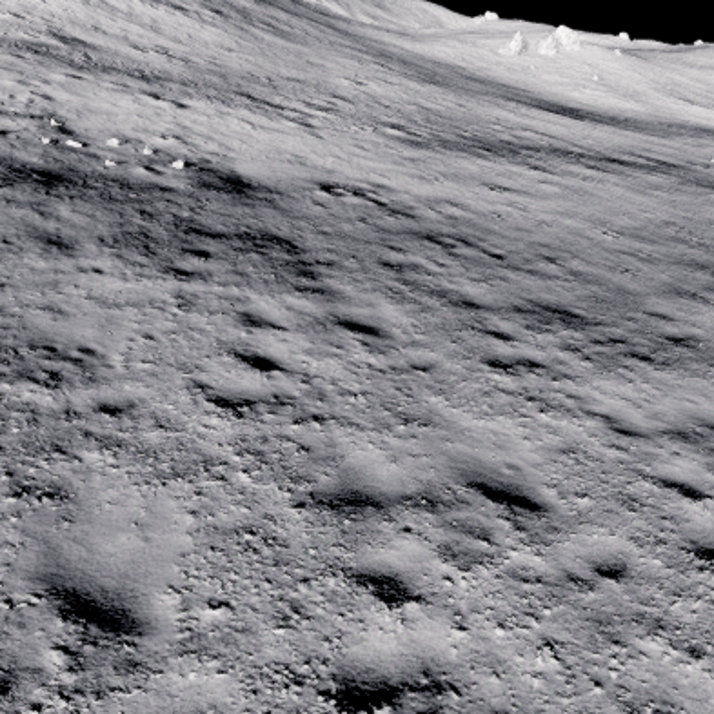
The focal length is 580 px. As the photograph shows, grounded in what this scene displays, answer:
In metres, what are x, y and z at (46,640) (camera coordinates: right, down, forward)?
(-2.33, 2.17, 4.54)

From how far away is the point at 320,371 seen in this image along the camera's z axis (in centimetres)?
833

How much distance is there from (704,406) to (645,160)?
24646 millimetres

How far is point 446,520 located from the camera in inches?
233

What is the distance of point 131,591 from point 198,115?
69.2 ft

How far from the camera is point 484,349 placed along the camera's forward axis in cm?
941

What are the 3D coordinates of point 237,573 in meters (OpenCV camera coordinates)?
(-1.05, 1.94, 5.18)

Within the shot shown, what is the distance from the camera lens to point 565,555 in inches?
220

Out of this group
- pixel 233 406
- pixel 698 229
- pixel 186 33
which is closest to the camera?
pixel 233 406

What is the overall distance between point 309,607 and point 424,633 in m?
1.01

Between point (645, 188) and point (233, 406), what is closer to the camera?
point (233, 406)

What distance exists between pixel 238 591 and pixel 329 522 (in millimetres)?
1139

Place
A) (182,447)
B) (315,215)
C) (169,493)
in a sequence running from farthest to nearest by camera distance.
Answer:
1. (315,215)
2. (182,447)
3. (169,493)

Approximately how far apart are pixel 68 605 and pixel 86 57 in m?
29.2

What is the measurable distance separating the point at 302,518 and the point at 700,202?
22364mm

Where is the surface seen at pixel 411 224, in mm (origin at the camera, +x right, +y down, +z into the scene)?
(1443, -3257, 14897)

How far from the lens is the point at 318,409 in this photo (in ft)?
24.6

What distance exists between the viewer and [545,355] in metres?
9.44

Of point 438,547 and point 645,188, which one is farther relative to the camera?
point 645,188

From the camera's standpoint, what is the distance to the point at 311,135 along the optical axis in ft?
74.8

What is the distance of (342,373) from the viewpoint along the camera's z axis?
8347 mm

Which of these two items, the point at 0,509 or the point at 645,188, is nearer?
the point at 0,509

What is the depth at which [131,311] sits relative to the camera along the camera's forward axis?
9.34 m
